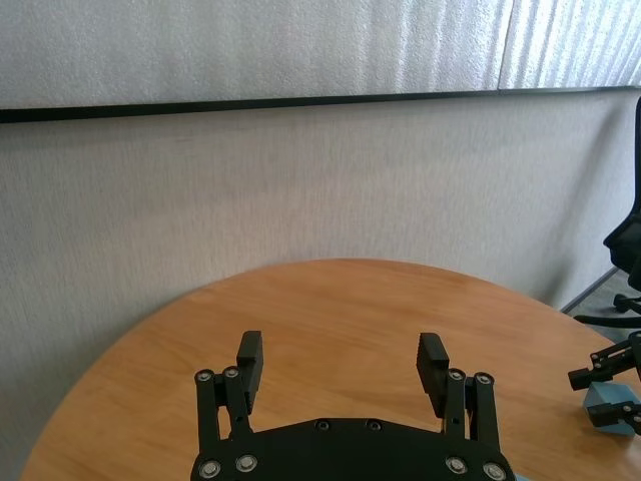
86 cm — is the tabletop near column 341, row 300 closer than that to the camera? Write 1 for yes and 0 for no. 1
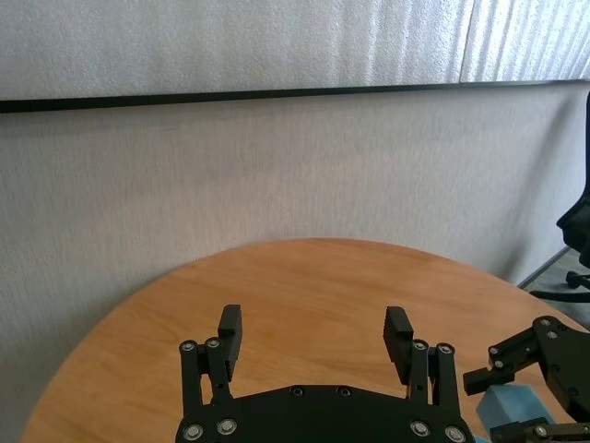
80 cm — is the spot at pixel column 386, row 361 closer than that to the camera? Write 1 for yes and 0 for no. 1
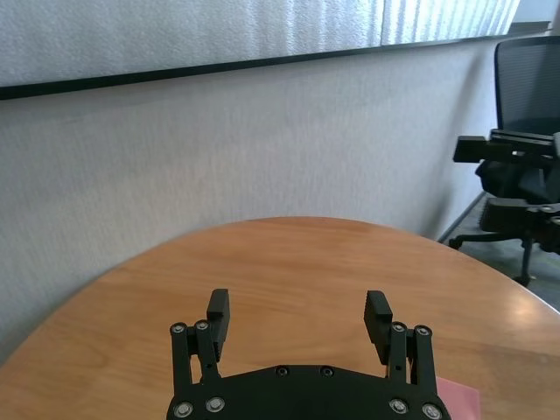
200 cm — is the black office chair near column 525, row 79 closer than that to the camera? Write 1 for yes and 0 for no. 1
